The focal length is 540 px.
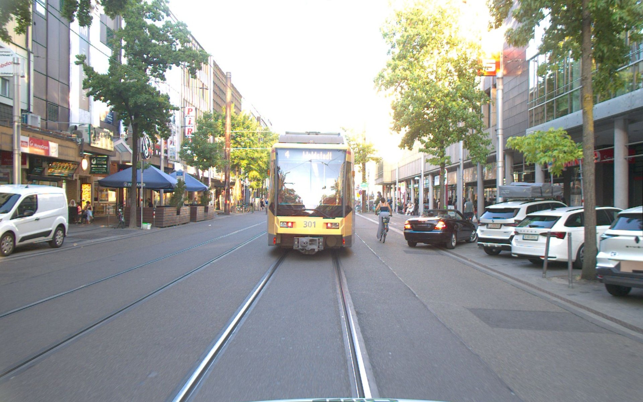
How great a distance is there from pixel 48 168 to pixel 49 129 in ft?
6.48

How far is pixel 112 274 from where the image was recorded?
1112 cm

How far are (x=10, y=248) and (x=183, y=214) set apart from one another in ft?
57.8

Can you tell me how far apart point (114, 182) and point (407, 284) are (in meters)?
23.8

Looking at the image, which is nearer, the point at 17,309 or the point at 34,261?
the point at 17,309

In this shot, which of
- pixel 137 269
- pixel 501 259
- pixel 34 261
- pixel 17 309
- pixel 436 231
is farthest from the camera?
pixel 436 231

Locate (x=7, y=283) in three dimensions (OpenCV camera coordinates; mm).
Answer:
(-5855, 1496, 9920)

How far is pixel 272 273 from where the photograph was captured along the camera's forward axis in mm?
11537

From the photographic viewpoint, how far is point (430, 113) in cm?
2646

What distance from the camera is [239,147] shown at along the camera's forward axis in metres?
59.2

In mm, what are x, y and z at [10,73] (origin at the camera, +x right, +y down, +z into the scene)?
(-12287, -4596, 20990)

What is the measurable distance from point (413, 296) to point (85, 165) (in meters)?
26.7

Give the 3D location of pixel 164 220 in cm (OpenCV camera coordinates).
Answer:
(-849, 114, 2839)

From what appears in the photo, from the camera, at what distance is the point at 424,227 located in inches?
742

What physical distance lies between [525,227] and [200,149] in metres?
32.2

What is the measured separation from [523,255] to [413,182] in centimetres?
4544

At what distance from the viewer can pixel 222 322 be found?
6.80 m

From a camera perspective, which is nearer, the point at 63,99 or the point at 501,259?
the point at 501,259

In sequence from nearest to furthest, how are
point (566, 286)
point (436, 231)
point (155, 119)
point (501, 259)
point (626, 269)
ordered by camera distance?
point (626, 269)
point (566, 286)
point (501, 259)
point (436, 231)
point (155, 119)

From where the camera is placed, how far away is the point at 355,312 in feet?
24.4

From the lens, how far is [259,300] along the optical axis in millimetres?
8300

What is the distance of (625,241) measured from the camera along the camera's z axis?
884 centimetres

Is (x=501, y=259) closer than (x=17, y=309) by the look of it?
No
